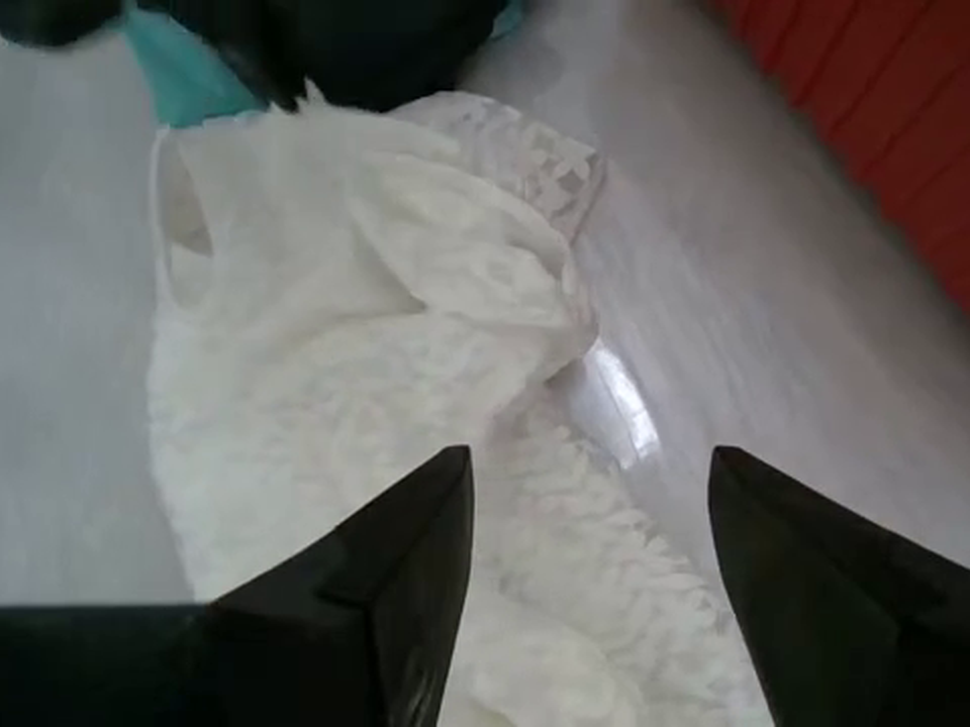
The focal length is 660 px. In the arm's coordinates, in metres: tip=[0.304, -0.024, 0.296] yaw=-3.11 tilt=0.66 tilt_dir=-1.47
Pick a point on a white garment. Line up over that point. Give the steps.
White garment: pixel (374, 320)
Spot straight below the gripper: (572, 542)
Gap right in the image: about -0.124 m
Gap up in the image: about 0.136 m
Image right, in the arm's axes = (cos(yaw), sin(yaw)) = (cos(-3.11), sin(-3.11)) = (-1.000, -0.032)
Image up, in the arm's axes = (-sin(yaw), cos(yaw)) = (0.032, -1.000)
Move = gap right * image right + gap up * image up = -0.124 * (-1.000, -0.032) + 0.136 * (0.032, -1.000) = (0.128, -0.132) m
Goal = tip + move = (0.304, -0.024) + (0.128, -0.132) = (0.432, -0.156) m
Length of the move = sqrt(0.128^2 + (-0.132)^2) = 0.184 m
Lined up already (within 0.02 m)? 0.184 >= 0.02, so no
